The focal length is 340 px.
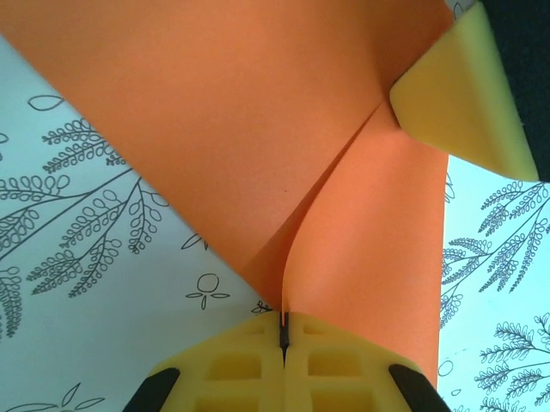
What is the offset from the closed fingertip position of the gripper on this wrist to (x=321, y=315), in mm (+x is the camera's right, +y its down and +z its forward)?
(11, -2, 4)

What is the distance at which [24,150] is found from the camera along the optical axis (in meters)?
0.08

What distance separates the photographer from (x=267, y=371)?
0.207ft

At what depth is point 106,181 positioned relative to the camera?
8.1 cm

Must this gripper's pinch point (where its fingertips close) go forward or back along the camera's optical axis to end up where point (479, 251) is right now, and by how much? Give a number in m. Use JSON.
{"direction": "forward", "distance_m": 0.020}

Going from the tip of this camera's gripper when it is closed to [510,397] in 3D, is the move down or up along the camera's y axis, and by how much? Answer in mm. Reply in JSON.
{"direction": "down", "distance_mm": 40}

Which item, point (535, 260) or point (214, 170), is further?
point (535, 260)

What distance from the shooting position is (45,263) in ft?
0.26

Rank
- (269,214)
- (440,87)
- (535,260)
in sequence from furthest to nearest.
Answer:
(535,260)
(269,214)
(440,87)

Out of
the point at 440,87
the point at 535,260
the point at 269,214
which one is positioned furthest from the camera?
the point at 535,260

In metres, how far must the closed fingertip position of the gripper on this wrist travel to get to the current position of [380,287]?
0.03

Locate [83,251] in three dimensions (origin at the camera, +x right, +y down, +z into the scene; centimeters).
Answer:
(-4.8, 1.1, 8.2)

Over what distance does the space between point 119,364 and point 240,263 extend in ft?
0.14

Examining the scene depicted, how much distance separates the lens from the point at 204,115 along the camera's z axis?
0.08 m

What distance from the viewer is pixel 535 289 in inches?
4.85

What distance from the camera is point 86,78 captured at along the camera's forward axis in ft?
0.25

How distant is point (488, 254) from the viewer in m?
0.12

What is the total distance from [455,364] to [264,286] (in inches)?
3.14

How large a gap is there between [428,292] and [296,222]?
51mm

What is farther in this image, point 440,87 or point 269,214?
point 269,214

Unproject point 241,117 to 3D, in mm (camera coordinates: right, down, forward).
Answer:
(-9, -23, 86)

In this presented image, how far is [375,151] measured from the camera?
95 mm

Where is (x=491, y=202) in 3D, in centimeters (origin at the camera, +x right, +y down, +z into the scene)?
(7.2, -0.1, 11.2)

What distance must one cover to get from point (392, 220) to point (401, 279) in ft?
0.06

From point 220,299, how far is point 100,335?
0.103 feet

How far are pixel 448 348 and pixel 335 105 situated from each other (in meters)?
0.09
